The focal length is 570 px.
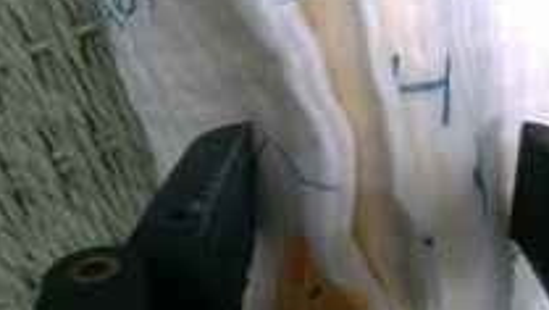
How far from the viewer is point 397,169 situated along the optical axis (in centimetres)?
8.1

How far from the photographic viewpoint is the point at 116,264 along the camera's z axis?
6.7 cm

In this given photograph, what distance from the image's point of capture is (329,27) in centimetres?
7.5

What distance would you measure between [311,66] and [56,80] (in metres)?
0.08

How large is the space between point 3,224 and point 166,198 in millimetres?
73

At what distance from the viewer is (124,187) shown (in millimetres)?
131

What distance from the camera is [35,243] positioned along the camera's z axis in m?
0.13

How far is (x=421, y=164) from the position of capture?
7.8cm

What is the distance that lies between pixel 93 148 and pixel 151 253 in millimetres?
68

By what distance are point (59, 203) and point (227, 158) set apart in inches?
2.52

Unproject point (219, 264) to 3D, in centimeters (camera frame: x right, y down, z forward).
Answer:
(-0.7, 1.4, 7.3)

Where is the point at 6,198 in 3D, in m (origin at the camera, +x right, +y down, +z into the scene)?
(-0.058, 0.009, 0.131)

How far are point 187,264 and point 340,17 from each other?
0.125 feet

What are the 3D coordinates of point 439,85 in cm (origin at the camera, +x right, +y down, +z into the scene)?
(2.5, -1.0, 8.2)

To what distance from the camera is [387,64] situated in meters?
0.08

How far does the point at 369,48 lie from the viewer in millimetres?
80

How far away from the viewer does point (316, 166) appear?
75 mm
